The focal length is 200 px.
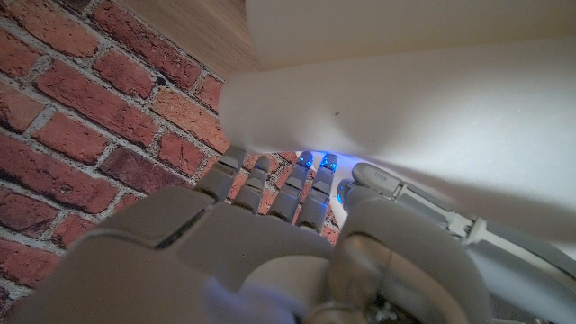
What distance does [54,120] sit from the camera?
0.30 metres
